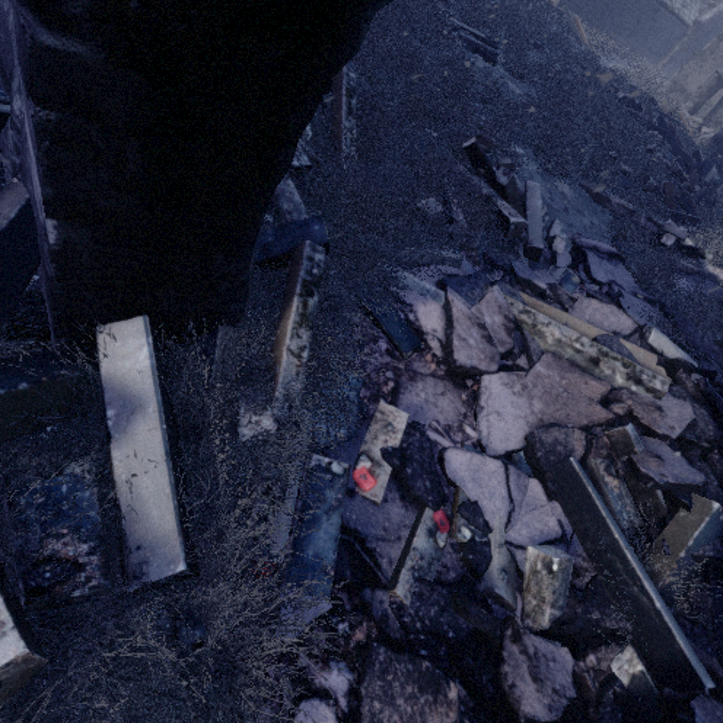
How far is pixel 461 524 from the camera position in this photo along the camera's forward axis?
112 inches

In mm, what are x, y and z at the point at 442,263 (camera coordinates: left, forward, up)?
(-770, 4267, 923)

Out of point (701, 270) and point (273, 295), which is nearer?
point (273, 295)

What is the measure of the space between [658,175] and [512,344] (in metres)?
9.12

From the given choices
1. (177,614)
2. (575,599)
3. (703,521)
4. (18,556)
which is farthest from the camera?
(703,521)

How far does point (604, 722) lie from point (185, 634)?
220cm

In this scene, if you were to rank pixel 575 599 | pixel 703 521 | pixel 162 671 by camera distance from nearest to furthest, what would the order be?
pixel 162 671 < pixel 575 599 < pixel 703 521

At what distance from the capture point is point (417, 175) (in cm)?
449

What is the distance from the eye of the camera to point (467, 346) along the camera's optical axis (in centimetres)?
362

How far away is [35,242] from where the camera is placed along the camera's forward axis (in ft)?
7.69

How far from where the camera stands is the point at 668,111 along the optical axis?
54.4ft

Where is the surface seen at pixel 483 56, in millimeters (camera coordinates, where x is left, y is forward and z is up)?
(-2668, 9700, 6637)

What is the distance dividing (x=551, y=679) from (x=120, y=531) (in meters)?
2.21

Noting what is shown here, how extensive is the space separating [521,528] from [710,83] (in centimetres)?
2373

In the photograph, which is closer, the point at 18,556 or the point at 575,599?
the point at 18,556

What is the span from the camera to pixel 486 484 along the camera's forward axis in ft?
9.99

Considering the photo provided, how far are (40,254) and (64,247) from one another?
0.69 meters

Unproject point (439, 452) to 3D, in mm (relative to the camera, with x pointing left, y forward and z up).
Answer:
(-537, 3124, -607)

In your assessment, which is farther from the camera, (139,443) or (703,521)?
(703,521)

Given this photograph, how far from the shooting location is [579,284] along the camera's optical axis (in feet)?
18.0

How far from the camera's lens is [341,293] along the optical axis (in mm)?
3406

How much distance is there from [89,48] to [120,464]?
57.3 inches

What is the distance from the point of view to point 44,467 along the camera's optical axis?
80.1 inches
